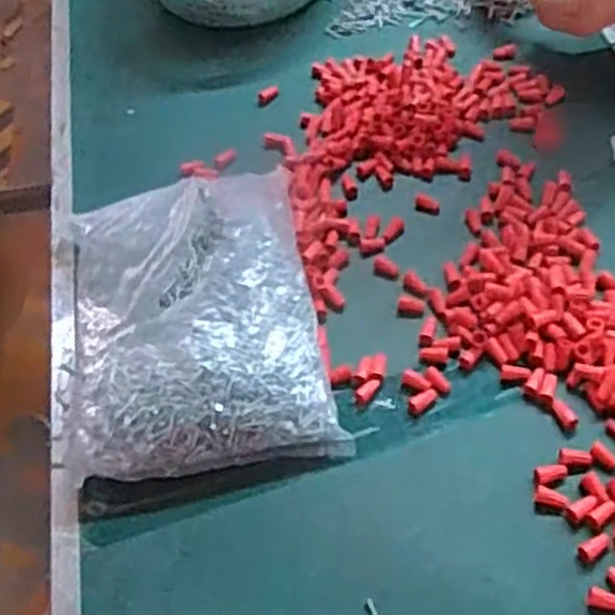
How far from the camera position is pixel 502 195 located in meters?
0.731

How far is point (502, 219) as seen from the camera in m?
0.716

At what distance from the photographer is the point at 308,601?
0.558 metres

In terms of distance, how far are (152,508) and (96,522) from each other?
0.136 ft

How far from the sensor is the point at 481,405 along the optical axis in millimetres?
628

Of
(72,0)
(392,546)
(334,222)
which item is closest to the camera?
(392,546)

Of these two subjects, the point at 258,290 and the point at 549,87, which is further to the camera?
the point at 549,87

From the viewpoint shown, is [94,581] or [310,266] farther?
[310,266]

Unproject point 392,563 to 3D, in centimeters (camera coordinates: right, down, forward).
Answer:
(5.9, 17.6, 56.4)

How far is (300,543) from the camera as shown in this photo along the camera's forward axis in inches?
22.93

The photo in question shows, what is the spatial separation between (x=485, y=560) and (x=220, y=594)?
185 millimetres

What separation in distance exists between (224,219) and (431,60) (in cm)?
32.3

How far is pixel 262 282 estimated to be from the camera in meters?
0.653

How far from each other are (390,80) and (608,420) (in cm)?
40.8

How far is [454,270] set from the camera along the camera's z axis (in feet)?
2.272

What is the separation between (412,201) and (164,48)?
1.171 ft

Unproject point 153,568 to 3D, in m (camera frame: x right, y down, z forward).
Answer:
(-0.111, 0.187, 0.586)

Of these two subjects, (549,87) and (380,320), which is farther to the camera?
(549,87)

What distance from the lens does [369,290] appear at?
0.695m

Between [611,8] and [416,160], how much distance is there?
239 mm

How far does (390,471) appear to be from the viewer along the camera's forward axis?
1.991 ft

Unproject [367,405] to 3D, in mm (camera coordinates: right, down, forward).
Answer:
(47, 76, 636)

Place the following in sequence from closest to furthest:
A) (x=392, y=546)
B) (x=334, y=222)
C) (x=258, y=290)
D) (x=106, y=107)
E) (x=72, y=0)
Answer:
(x=392, y=546) < (x=258, y=290) < (x=334, y=222) < (x=106, y=107) < (x=72, y=0)
